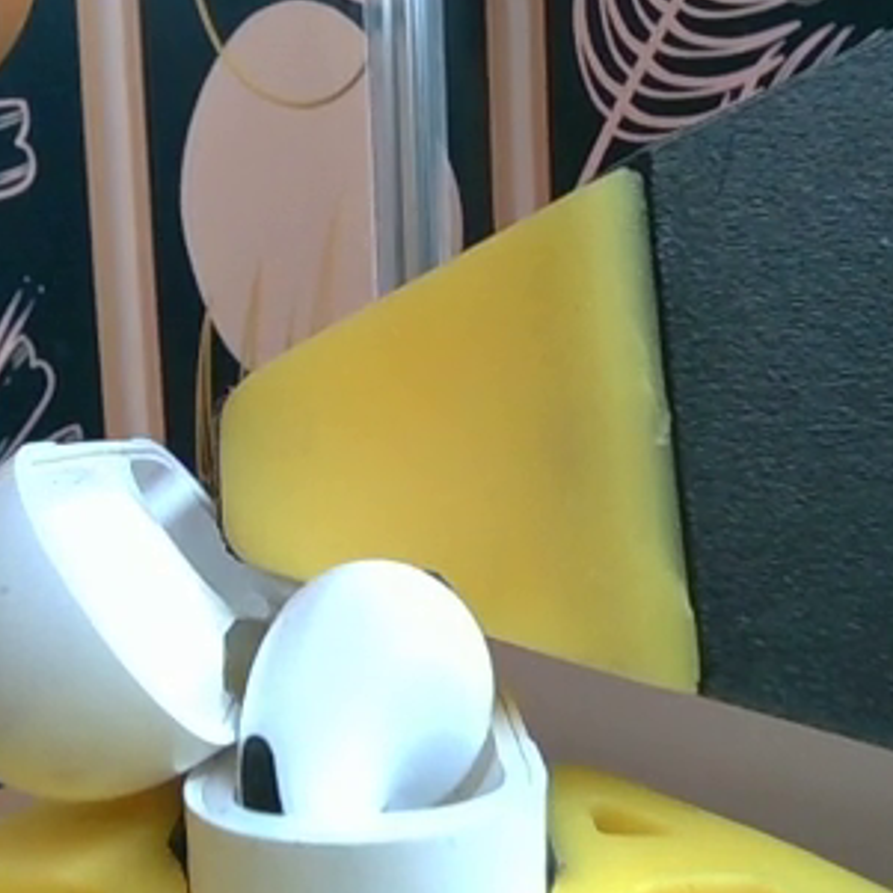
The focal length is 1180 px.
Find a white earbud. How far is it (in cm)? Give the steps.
Pixel: (369, 704)
Opposite edges: (366, 562), (366, 814)
Span in pixels = 814 − 562 = 252 px
True span ≈ 1.5 cm
Depth = focal length × true span ÷ span in pixels = 1180 × 1.5 ÷ 252 = 7.0 cm
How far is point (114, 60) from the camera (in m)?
0.620
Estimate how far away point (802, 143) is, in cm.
7.8
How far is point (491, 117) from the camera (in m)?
0.789
